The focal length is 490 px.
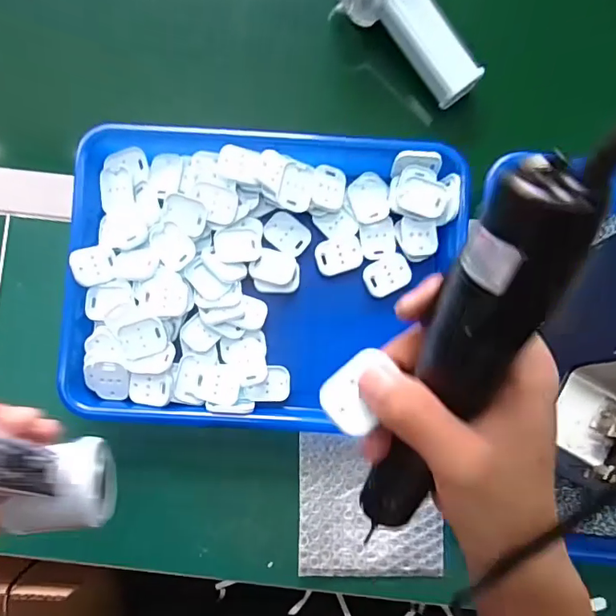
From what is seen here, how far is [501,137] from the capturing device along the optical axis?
3.587 feet

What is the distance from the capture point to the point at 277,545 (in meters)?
0.390

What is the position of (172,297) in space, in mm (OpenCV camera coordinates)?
(-114, -7, 402)

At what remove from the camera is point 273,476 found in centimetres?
40.8

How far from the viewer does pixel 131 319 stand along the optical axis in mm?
394

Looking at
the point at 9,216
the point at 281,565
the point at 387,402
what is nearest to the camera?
the point at 387,402

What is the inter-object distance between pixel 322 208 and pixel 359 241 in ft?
0.142

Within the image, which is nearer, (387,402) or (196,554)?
(387,402)

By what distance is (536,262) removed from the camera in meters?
0.187

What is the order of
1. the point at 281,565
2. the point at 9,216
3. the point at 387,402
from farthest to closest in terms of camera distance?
the point at 9,216
the point at 281,565
the point at 387,402

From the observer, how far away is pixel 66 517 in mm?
269

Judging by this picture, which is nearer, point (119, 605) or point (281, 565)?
point (281, 565)

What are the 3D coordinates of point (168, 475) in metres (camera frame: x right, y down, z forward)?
(-0.128, 0.153, 0.416)

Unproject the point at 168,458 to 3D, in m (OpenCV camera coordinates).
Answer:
(-0.129, 0.139, 0.422)

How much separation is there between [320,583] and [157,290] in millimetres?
286

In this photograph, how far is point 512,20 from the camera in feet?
3.407

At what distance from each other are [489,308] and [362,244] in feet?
0.845

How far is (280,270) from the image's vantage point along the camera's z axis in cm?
43.2

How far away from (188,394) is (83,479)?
5.08 inches

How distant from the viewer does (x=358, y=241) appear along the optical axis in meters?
0.444

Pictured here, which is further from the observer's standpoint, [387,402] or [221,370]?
[221,370]

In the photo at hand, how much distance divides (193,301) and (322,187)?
0.147m

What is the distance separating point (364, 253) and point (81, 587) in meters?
0.427
